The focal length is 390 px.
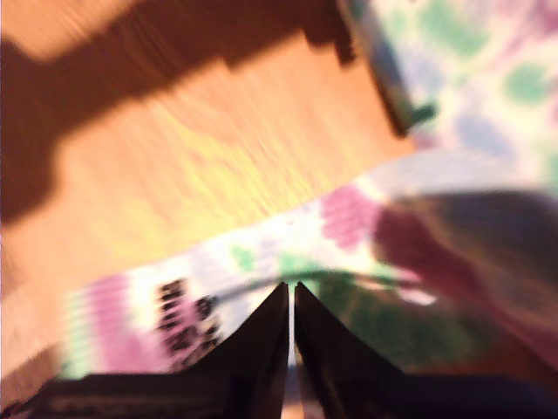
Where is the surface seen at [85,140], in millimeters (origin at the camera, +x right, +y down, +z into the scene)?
(-99, -36, 197)

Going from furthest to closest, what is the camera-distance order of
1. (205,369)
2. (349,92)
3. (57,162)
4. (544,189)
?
(57,162) > (349,92) > (544,189) > (205,369)

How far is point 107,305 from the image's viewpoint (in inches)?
7.18

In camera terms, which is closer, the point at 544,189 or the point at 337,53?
the point at 544,189

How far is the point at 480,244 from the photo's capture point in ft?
0.495

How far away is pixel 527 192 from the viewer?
0.489 ft

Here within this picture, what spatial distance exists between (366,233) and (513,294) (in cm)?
5.7

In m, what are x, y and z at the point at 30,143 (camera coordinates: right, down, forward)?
(-0.131, -0.035, 0.204)

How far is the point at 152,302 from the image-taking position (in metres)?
0.178

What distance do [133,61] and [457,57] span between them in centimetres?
15.0

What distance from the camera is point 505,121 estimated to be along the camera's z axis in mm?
155

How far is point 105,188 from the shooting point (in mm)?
191

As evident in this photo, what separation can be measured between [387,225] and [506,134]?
0.057 metres

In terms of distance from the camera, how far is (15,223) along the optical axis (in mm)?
200

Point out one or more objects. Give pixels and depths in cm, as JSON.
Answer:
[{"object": "sock", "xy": [366, 218], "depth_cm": 16.1}]

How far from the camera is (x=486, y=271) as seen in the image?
0.149m

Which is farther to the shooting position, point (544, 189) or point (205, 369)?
point (544, 189)

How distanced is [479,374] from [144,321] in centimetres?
13.8
